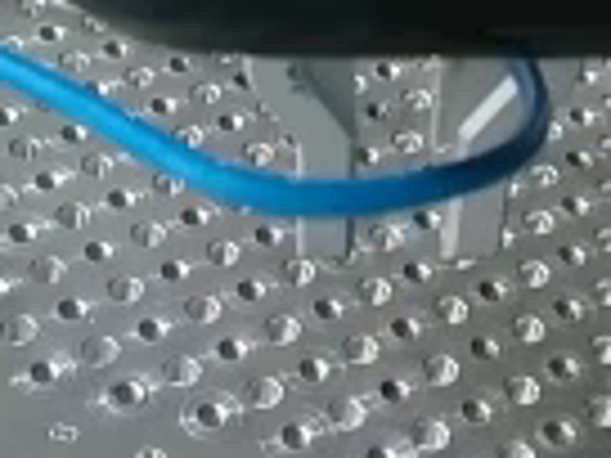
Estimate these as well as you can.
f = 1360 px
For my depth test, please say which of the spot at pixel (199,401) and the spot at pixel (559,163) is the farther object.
The spot at pixel (559,163)
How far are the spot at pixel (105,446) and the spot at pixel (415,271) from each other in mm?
99 millimeters
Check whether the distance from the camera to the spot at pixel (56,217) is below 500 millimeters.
Yes
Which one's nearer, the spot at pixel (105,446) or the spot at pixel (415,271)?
The spot at pixel (105,446)
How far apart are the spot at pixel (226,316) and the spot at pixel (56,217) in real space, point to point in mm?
53 millimeters
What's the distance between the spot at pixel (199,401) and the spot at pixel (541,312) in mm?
94 millimeters
